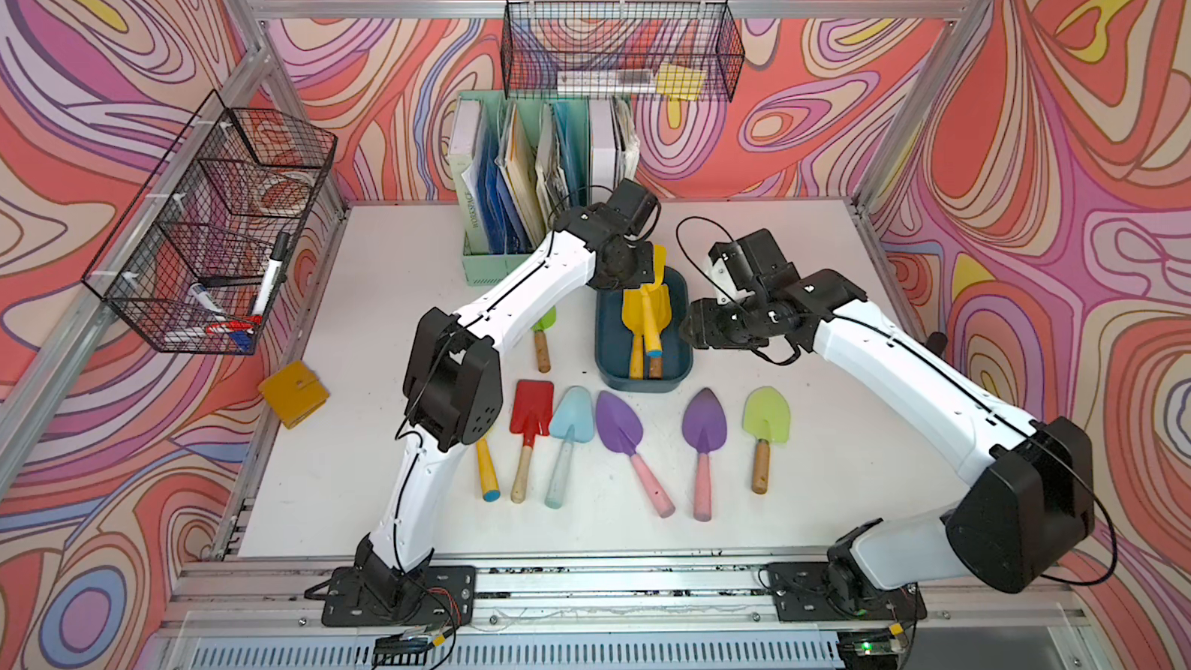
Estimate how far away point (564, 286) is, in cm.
63.3
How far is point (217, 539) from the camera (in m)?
0.847
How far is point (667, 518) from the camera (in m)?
0.803
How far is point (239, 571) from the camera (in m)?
0.788
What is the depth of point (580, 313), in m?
1.052
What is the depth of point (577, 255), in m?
0.635
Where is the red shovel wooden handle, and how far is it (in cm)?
(531, 404), 92.0 cm
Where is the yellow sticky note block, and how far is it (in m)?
(296, 393), 0.941 m
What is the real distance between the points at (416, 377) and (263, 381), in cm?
53.5
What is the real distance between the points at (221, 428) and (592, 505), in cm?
59.4
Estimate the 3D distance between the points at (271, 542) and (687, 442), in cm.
64.4
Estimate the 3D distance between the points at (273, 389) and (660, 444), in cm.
66.1
